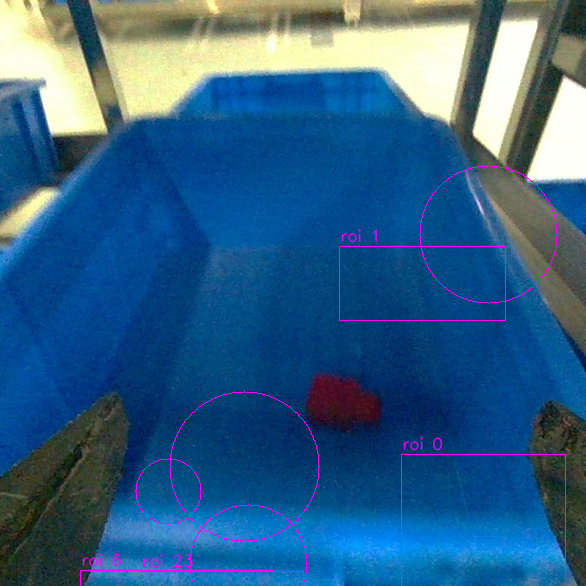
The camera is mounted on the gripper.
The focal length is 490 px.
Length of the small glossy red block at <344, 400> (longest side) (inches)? 2.3
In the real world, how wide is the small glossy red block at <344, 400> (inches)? 1.7
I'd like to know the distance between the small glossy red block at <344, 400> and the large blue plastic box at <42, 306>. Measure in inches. 9.3
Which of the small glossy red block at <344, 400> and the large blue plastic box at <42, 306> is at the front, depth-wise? large blue plastic box
